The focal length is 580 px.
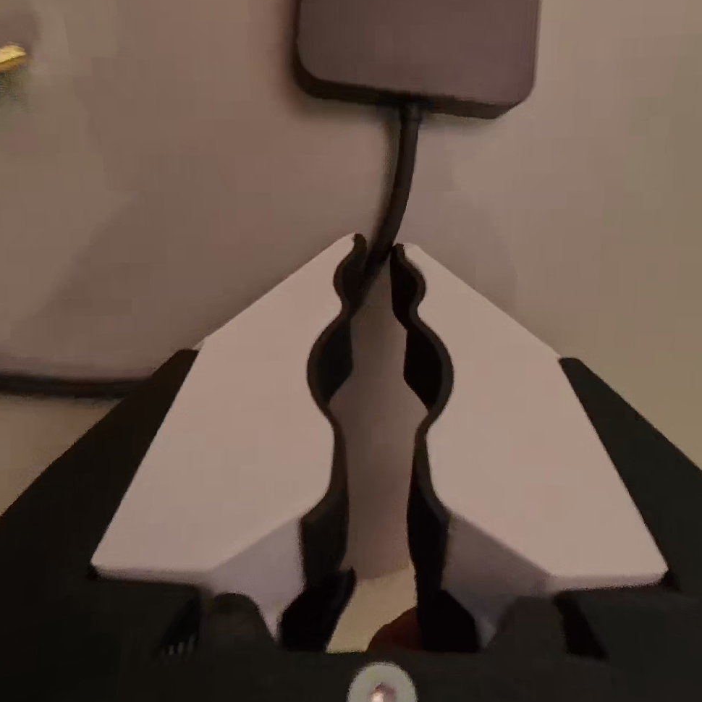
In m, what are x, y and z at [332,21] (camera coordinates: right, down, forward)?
(-0.004, -0.080, 0.134)

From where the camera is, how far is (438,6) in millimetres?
136

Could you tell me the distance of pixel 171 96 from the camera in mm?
141

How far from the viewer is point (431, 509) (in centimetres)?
7.2

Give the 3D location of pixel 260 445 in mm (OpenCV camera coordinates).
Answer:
(-12, 12, 81)

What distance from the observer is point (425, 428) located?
8.3 cm

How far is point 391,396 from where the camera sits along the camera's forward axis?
6.31 inches

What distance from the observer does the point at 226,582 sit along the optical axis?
0.067m

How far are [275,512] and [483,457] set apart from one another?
0.091ft

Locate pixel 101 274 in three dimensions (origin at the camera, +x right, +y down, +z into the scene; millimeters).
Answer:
(-61, -20, 146)

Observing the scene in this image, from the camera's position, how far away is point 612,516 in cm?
7.0

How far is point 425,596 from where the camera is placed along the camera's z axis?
168mm

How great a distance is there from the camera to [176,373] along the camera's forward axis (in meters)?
0.092
